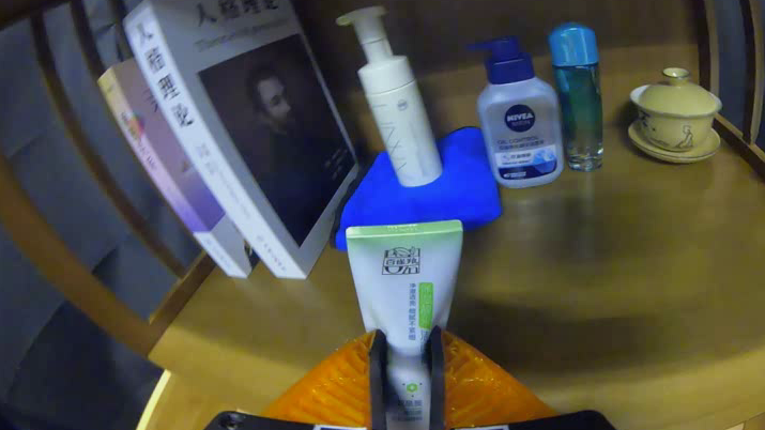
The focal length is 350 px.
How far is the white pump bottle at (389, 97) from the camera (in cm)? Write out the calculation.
True size: about 4.3 cm
Edge pixels: (368, 105), (418, 87)
Size in pixels = sqrt((418 - 368)^2 + (105 - 87)^2) = 53 px
Distance from the camera = focal length * true size / size in pixels = 350 * 4.3 / 53 = 28.4 cm
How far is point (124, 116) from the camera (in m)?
0.190
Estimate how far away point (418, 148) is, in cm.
28.8
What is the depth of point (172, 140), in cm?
22.0
